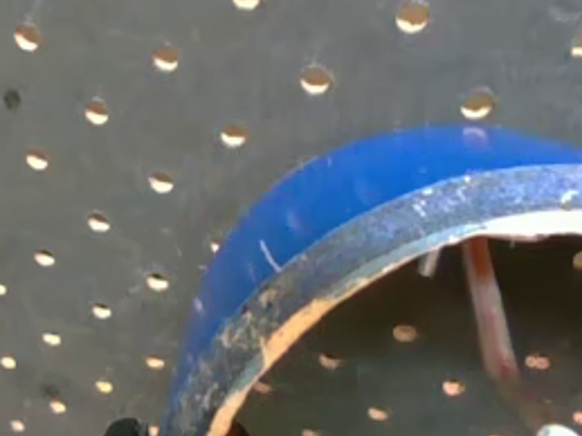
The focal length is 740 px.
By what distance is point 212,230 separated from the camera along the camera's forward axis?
15.2 cm

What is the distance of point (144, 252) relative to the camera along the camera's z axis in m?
0.158

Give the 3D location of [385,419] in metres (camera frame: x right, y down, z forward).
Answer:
(0.020, 0.043, 0.165)

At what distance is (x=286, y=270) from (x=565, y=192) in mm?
28

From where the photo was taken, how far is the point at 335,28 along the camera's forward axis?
12.6 cm

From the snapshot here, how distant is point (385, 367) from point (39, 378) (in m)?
0.092

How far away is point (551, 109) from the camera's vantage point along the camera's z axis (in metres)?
0.131

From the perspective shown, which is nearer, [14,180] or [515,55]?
[515,55]

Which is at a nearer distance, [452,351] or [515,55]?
[515,55]

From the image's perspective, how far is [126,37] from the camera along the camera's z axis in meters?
0.130

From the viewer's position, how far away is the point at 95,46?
0.431 ft

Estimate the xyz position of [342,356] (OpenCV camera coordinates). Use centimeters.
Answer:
(1.0, 2.9, 15.8)

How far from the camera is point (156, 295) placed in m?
0.165

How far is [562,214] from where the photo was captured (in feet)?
0.247

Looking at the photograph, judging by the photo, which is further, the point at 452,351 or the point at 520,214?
the point at 452,351

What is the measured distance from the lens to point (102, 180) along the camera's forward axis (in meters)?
0.148

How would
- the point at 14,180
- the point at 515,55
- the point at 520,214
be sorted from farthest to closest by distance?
the point at 14,180, the point at 515,55, the point at 520,214

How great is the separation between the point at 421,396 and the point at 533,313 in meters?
0.031

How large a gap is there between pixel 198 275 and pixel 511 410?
6.9cm

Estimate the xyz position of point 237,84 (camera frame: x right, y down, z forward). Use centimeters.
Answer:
(-1.0, -2.4, 13.3)

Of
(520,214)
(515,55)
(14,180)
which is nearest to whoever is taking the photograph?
(520,214)

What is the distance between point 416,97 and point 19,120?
0.251 feet
